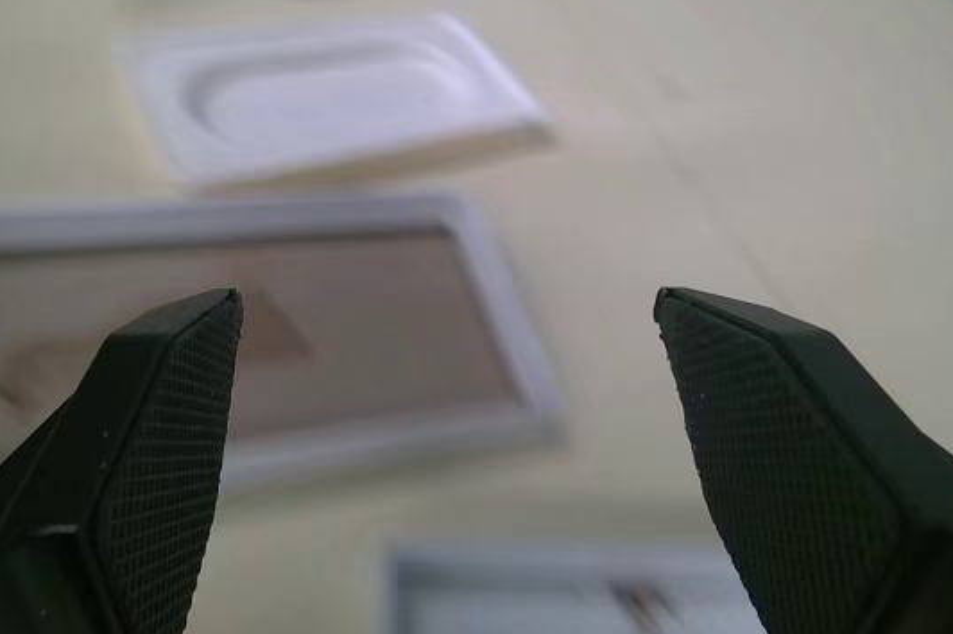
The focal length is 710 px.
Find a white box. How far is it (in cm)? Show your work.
Location: (335, 97)
Edge pixels: (146, 112), (521, 84)
Size in the image = √((521 − 146)² + (112 − 84)²) = 376 px
Real size ≈ 17.1 cm
Depth = focal length × real size ÷ size in the image = 710 × 17.1 ÷ 376 = 32.3 cm
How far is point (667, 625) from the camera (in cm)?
19.4
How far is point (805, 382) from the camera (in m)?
0.070
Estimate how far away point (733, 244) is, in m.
0.307
